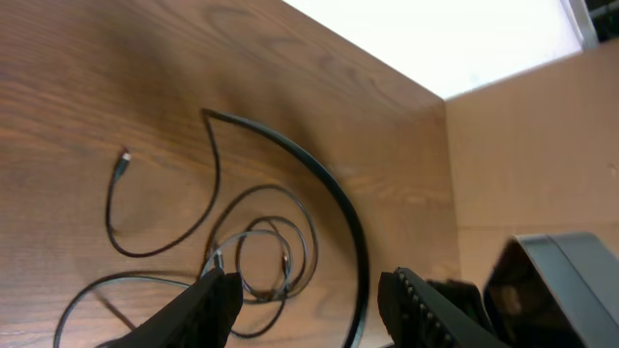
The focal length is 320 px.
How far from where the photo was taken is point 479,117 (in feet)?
3.010

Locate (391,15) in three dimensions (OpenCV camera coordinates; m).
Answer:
(0.162, -0.323, 0.638)

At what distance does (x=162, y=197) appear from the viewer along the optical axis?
1.276 ft

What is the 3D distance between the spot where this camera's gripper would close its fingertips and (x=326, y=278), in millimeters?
483

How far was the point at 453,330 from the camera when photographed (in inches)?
2.41

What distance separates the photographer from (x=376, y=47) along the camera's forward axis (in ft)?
2.423

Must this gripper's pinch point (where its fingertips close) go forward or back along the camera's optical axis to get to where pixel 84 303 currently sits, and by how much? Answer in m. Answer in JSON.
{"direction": "forward", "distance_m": 0.226}

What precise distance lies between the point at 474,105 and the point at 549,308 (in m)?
0.979

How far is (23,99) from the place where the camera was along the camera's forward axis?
31.4 centimetres

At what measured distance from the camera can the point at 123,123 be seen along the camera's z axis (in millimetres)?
371

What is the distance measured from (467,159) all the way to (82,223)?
931 millimetres

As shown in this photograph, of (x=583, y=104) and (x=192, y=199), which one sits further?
(x=583, y=104)

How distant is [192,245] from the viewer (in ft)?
1.328

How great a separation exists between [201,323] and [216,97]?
1.403ft

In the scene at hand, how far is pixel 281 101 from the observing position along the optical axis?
0.547 m

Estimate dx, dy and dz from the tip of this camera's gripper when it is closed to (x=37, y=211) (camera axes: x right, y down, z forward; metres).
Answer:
(-0.270, 0.003, 0.212)

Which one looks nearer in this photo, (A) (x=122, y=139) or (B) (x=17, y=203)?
(B) (x=17, y=203)

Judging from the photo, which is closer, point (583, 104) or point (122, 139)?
point (122, 139)

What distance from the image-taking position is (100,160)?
35.0 centimetres

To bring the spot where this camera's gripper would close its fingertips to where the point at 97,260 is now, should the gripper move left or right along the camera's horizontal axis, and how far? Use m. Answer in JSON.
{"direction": "left", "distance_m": 0.229}

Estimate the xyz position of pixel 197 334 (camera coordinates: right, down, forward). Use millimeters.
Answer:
(-27, 39, 75)

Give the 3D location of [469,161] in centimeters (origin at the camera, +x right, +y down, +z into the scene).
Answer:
(46.6, -3.6, 92.4)

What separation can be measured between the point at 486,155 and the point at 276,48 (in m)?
0.674

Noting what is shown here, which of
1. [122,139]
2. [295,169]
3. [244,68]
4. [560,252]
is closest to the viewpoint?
[560,252]

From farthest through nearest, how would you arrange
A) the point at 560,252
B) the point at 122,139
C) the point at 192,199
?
the point at 192,199, the point at 122,139, the point at 560,252

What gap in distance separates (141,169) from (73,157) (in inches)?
2.66

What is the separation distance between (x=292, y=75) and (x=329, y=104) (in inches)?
3.89
